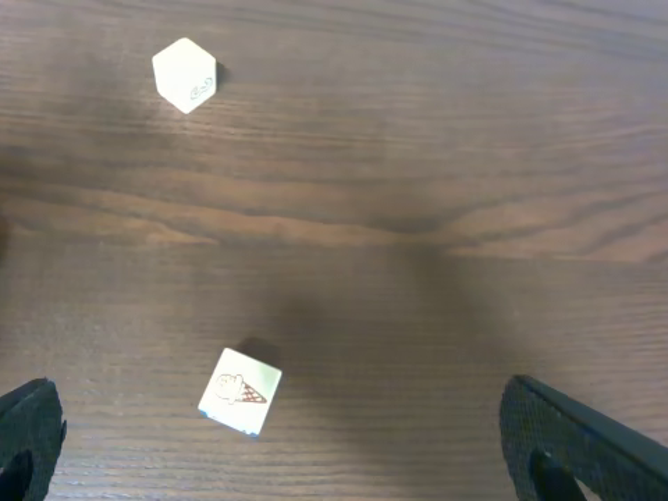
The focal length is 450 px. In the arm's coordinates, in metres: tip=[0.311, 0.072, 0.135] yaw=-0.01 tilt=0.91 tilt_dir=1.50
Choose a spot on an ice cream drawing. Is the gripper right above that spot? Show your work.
Ice cream drawing: at (233, 390)
Where the gripper would land: (250, 453)
Offset right in the picture ≈ -0.010 m
Offset up in the picture ≈ 0.025 m
Picture right, in the arm's axes = (cos(yaw), sin(yaw)) = (cos(-0.01), sin(-0.01)) = (1.000, -0.010)
Picture up, in the arm's axes = (-sin(yaw), cos(yaw)) = (0.010, 1.000)
Move = offset right × picture right + offset up × picture up = -0.010 × (1.000, -0.010) + 0.025 × (0.010, 1.000) = (-0.010, 0.025) m
Goal = tip + move = (0.311, 0.072) + (-0.010, 0.025) = (0.301, 0.097) m
Length of the move = √((-0.010)² + 0.025²) = 0.027 m
Lined up (within 0.02 m)? 0.027 ≥ 0.02, so no
